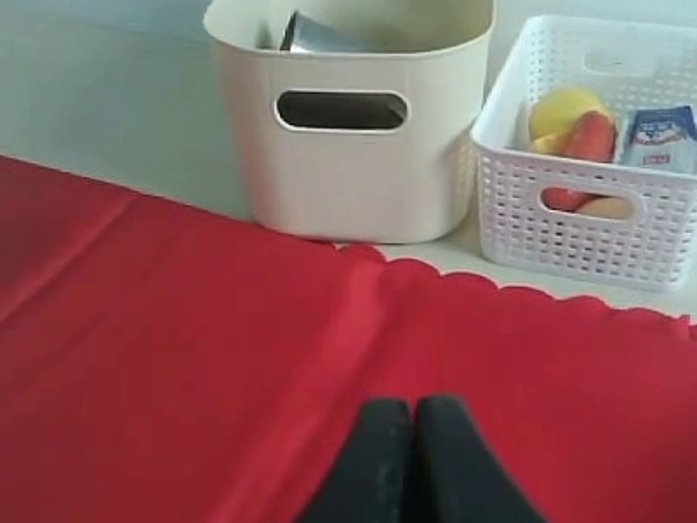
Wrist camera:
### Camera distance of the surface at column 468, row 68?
490 millimetres

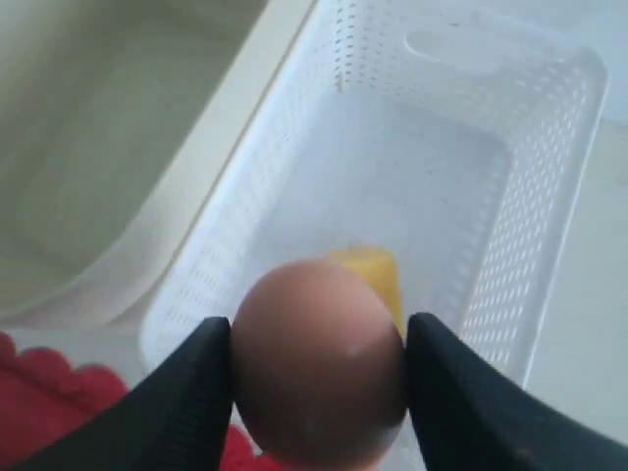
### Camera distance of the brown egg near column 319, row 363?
95 millimetres

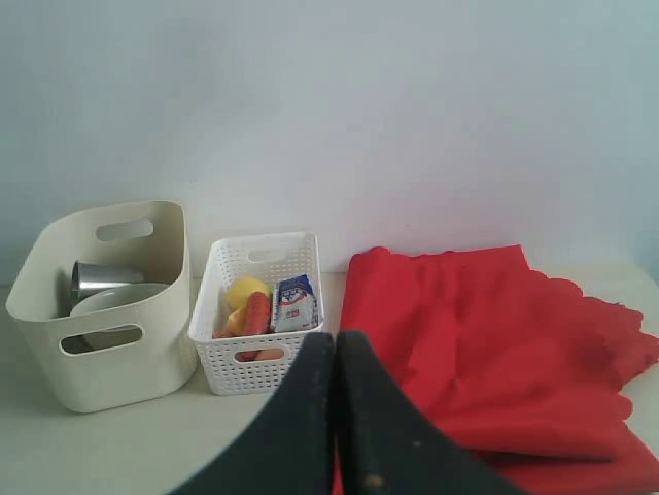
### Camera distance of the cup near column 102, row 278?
652 millimetres

